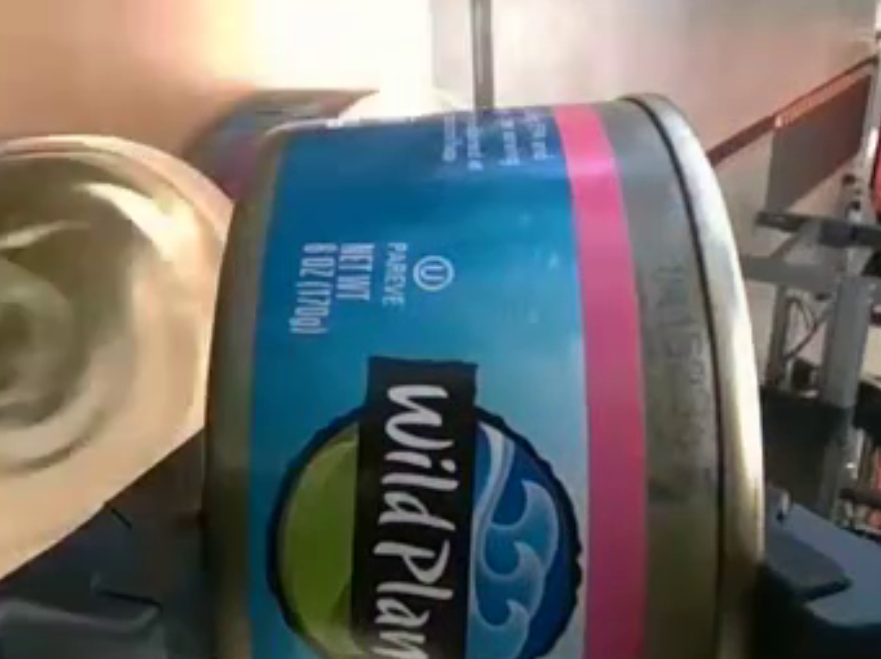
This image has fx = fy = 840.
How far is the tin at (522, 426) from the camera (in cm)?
6.9
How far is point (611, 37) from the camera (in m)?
2.102
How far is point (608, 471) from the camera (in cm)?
6.8
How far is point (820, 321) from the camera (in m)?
3.077
